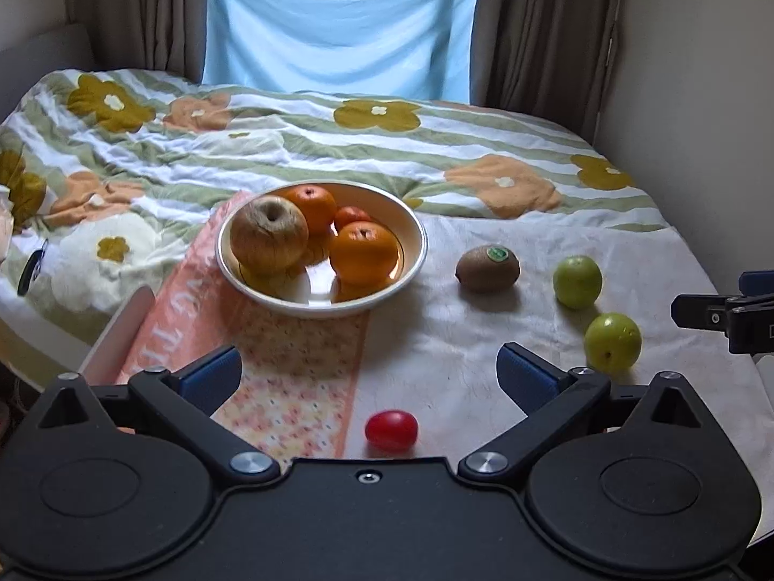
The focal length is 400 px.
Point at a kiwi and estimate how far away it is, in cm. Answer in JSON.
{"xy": [487, 268], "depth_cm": 35.6}
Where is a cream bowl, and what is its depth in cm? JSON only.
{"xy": [415, 227], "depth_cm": 39.1}
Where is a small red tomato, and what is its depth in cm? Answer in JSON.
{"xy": [391, 430], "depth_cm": 23.8}
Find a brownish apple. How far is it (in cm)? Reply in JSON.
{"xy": [269, 233], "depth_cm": 32.3}
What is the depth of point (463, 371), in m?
0.301
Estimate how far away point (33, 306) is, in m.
0.537
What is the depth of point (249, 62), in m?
1.493
